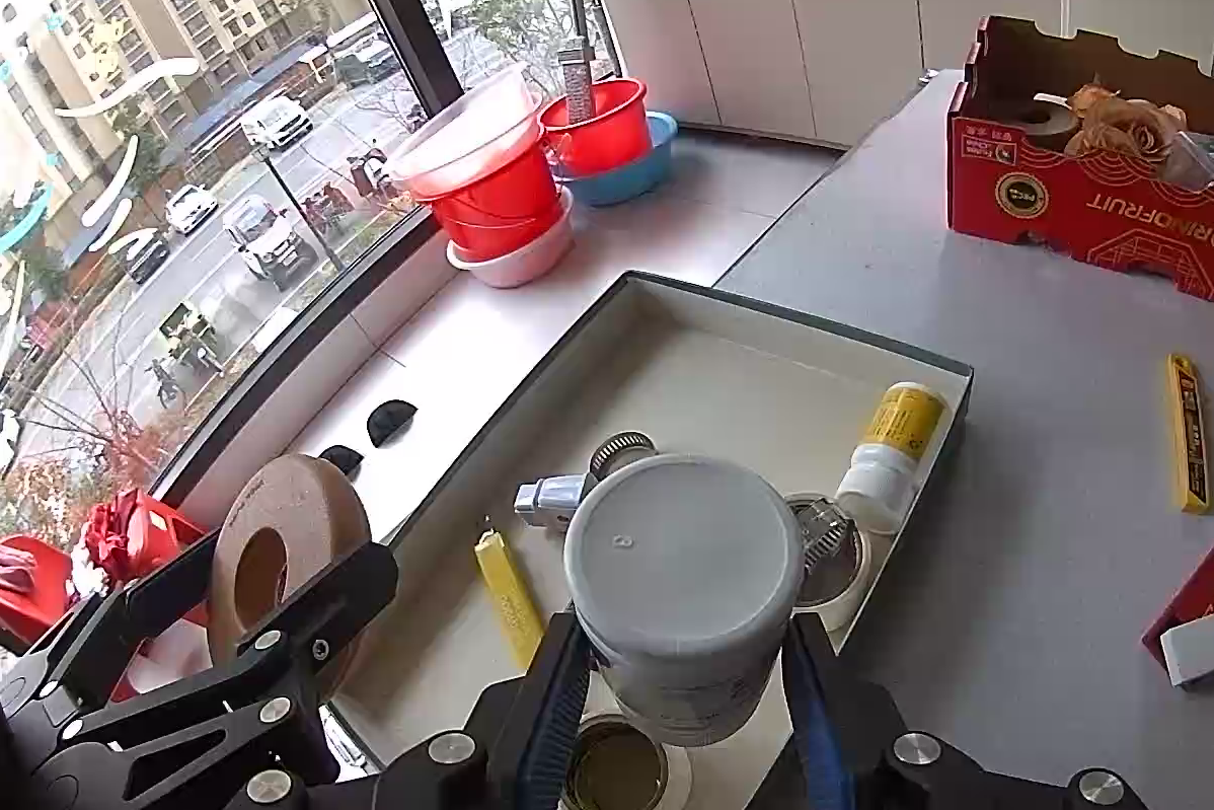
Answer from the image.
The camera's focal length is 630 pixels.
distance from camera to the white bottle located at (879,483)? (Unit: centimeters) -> 23.9 centimeters
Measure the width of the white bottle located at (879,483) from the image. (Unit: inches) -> 1.0 inches
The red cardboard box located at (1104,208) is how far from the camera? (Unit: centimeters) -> 28.7 centimeters
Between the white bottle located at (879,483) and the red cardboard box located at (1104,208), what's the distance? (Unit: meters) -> 0.240 meters
